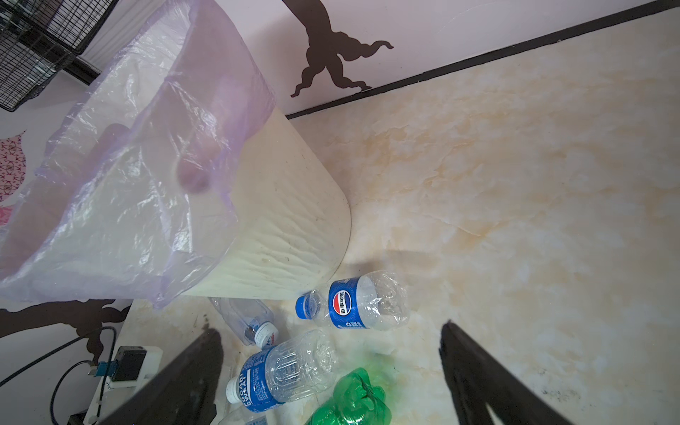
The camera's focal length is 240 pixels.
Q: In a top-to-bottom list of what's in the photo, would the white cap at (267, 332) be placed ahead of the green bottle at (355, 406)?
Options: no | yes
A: yes
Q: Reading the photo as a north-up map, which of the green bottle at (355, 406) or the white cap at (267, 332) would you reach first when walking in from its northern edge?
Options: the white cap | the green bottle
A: the white cap
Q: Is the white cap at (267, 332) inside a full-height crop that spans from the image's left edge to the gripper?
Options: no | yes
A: yes
